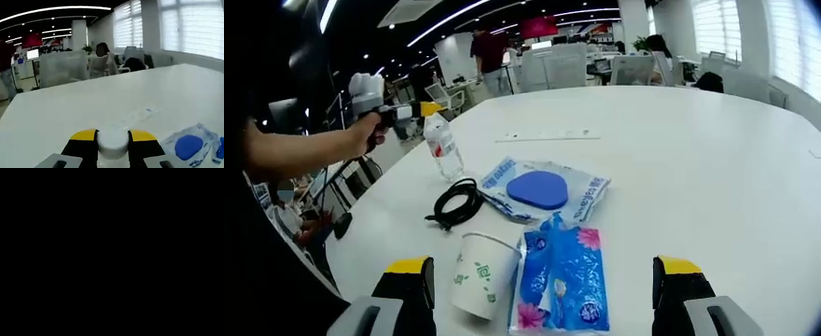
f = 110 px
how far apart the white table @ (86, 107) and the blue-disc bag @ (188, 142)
434 millimeters
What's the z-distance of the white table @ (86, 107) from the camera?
493 millimeters
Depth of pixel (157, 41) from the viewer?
2428 millimeters
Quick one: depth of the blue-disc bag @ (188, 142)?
228 millimeters
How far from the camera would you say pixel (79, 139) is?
85 millimeters
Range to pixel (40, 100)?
560 millimeters
